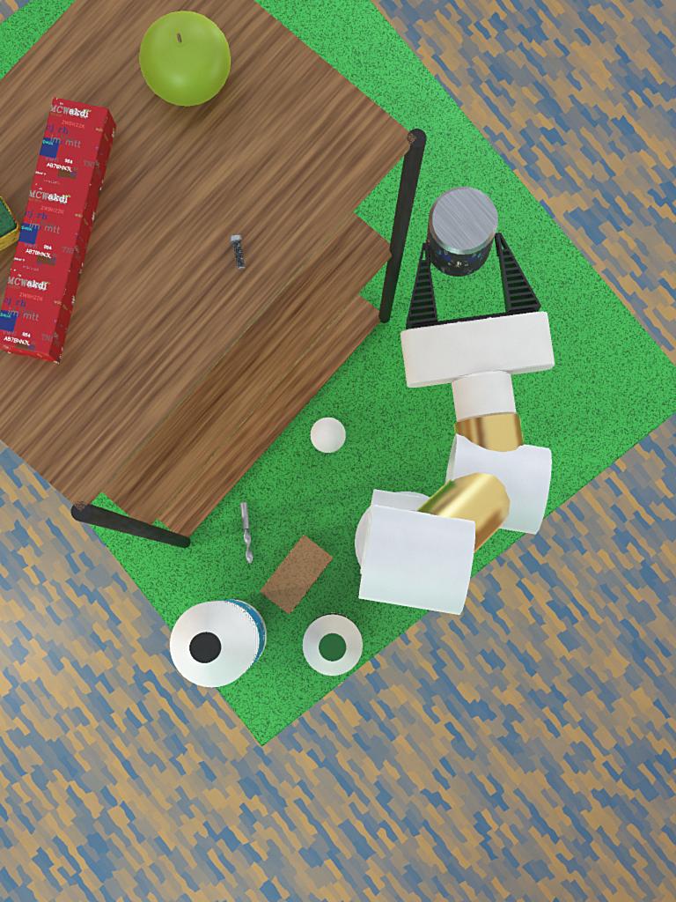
1. narrower than 0.08 feet, the ball?
(A) Yes
(B) No
B
2. More than 0.29 feet wide: is that true of the box located at column 296, row 574?
(A) No
(B) Yes
A
3. please estimate depth for the box located at column 296, row 574
(A) 3 feet
(B) 10 feet
(C) 5 feet
(D) 1 foot
C
4. Wider than 0.5 feet? I mean the can.
(A) Yes
(B) No
B
